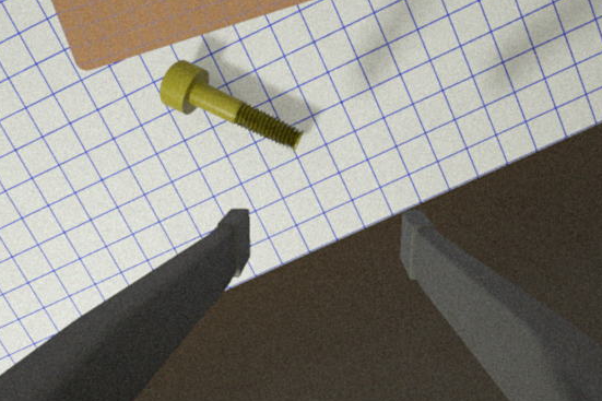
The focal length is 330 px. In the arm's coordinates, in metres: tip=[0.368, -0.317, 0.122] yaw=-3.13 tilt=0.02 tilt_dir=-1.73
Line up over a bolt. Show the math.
Bolt: pixel (192, 91)
Where the gripper would land: (325, 184)
Offset right in the image ≈ -0.099 m
Offset up in the image ≈ 0.075 m
Image right, in the arm's axes = (cos(yaw), sin(yaw)) = (cos(-3.13), sin(-3.13)) = (-1.000, -0.012)
Image up, in the arm's axes = (-sin(yaw), cos(yaw)) = (0.012, -1.000)
Move = offset right * image right + offset up * image up = -0.099 * (-1.000, -0.012) + 0.075 * (0.012, -1.000) = (0.100, -0.074) m
New position = tip + move = (0.368, -0.317) + (0.100, -0.074) = (0.468, -0.391) m
Length of the move = sqrt(0.100^2 + (-0.074)^2) = 0.124 m
Already lined up (within 0.02 m)? 0.124 >= 0.02, so no
